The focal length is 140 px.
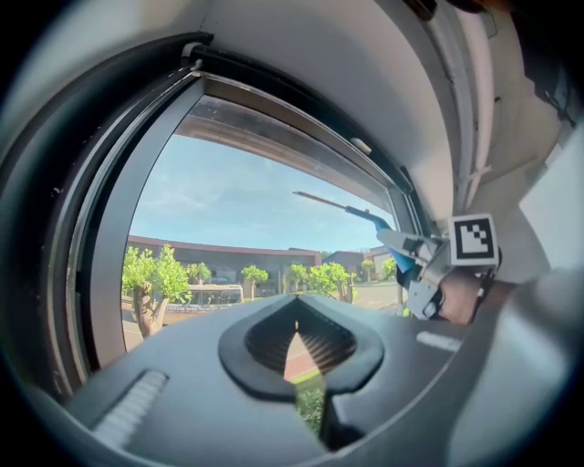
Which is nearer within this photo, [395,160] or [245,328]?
[245,328]

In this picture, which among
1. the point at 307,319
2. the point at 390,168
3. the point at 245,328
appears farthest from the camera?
the point at 390,168

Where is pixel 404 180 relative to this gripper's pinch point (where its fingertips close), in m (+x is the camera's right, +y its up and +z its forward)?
(0.435, 0.251, 0.325)

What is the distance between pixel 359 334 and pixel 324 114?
0.325 meters

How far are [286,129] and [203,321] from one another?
380mm

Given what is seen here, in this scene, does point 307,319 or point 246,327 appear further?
point 307,319

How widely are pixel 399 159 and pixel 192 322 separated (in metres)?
0.773

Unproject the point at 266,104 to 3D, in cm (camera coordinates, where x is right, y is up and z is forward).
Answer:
(-5.3, 26.9, 23.0)

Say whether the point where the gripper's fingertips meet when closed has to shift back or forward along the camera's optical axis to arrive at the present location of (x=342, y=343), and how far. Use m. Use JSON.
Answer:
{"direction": "back", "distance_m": 0.050}

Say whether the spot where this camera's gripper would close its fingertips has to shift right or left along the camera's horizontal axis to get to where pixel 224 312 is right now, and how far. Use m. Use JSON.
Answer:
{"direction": "left", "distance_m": 0.050}

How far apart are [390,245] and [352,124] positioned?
0.274 m

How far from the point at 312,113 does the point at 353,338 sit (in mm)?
314

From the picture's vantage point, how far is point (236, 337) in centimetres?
5.2

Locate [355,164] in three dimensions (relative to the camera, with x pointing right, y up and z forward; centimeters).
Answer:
(21.7, 22.5, 42.1)

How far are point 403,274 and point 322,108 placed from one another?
343mm

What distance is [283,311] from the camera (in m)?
0.084

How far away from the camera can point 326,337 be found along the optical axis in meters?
0.072

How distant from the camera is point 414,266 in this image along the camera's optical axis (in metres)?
0.179

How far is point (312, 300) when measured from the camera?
92mm

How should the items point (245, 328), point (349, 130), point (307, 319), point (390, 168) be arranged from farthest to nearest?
point (390, 168) → point (349, 130) → point (307, 319) → point (245, 328)

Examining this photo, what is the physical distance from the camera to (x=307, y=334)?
8.9 centimetres

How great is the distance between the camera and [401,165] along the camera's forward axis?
514 mm

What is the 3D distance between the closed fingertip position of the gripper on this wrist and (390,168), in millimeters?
474

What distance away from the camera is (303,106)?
0.198 metres

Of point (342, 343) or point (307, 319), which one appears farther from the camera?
point (307, 319)

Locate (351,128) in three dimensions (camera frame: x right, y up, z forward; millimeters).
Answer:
(134, 230, 254)

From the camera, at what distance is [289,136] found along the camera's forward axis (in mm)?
303
